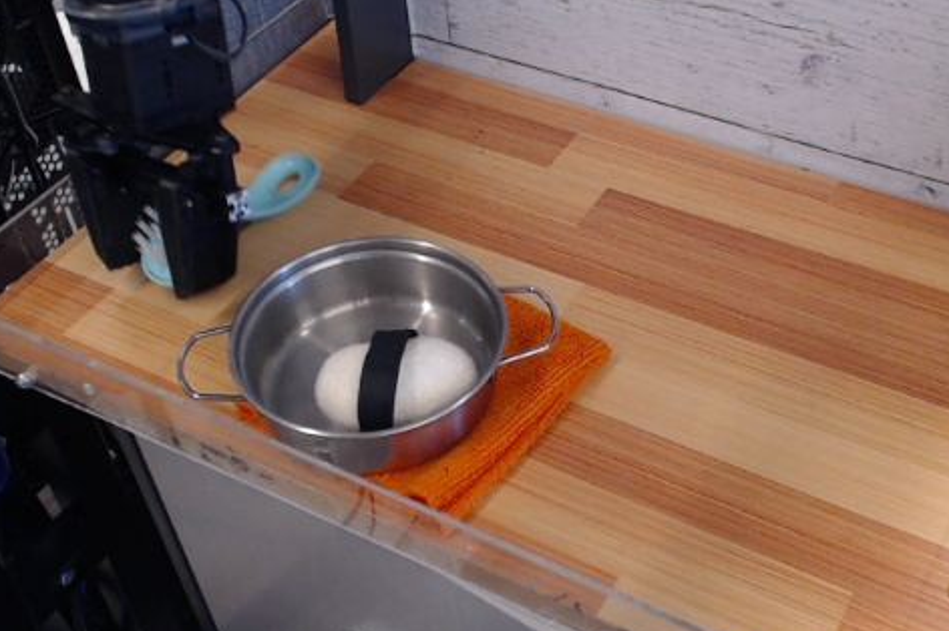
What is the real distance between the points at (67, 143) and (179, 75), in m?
0.062
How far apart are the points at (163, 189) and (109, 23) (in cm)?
6.0
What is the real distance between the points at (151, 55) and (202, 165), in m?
0.043
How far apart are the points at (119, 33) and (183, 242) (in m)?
0.077
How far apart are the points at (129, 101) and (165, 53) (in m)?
0.022
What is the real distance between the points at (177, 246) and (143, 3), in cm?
8.8
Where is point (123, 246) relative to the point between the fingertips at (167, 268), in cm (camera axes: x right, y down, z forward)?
-2.0, -0.9, 0.7
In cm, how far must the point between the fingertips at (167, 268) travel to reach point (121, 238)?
2.5
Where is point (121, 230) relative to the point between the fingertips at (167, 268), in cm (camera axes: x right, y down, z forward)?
-2.0, -1.6, 0.4
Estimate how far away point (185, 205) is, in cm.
44.7
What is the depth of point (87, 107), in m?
0.473
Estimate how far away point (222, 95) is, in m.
0.473
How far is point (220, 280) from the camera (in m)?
0.482
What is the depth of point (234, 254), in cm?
47.7
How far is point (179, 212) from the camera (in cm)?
44.7
